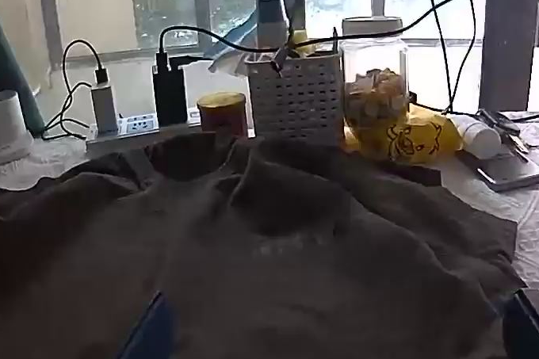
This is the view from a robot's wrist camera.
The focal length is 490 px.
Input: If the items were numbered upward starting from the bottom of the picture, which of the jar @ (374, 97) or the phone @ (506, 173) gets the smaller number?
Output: the phone
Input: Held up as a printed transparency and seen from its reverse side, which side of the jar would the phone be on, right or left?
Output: left
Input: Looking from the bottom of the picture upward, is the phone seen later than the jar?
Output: no
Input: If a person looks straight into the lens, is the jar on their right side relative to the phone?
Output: yes
